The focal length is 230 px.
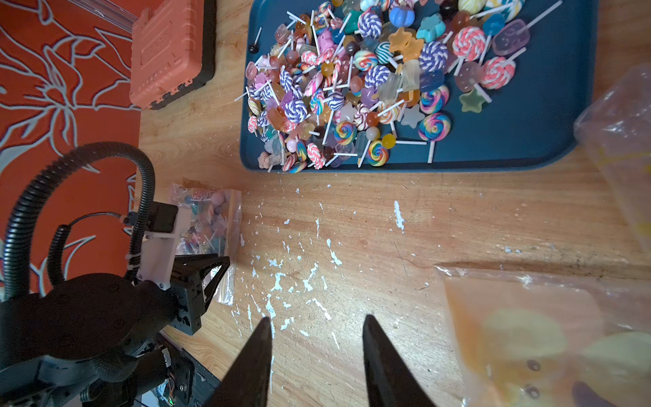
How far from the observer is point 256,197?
363 millimetres

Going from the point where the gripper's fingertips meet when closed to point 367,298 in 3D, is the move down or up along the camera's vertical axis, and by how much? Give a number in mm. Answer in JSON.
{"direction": "down", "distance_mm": 54}

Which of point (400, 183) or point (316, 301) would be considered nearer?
point (400, 183)

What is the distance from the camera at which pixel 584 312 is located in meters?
0.158

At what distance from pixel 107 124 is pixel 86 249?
1.060ft

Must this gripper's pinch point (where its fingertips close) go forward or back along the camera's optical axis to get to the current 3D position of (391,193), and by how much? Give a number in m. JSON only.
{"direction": "forward", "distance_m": 0.148}

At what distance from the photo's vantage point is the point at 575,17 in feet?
0.557

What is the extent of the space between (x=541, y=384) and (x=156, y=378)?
0.604m

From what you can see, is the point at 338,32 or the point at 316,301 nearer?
the point at 338,32

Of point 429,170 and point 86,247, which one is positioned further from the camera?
point 86,247

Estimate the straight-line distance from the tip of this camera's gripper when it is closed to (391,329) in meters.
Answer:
0.178

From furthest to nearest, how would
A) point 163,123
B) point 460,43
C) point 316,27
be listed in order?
1. point 163,123
2. point 316,27
3. point 460,43

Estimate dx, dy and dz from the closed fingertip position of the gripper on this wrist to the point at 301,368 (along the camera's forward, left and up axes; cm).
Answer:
(20.3, 2.3, -15.7)

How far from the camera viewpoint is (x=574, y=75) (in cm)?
16.9

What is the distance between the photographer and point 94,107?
608 mm

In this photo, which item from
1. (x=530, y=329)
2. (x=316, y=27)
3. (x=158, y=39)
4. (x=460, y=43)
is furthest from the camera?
(x=158, y=39)

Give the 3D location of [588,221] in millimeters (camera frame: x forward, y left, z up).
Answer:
(162, -193, -16)

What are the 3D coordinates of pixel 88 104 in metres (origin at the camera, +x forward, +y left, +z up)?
(0.599, 0.607, 0.231)

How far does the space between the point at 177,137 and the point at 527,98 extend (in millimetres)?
598

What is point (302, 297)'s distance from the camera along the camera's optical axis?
30.3 centimetres

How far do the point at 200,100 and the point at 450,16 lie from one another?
45.2 cm

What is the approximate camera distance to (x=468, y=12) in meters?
0.196

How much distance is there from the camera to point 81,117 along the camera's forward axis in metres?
0.590

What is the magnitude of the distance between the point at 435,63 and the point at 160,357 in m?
0.659

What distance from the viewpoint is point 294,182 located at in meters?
0.321

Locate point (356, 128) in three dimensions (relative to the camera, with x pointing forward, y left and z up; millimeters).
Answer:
(260, -43, 74)

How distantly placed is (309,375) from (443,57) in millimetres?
361
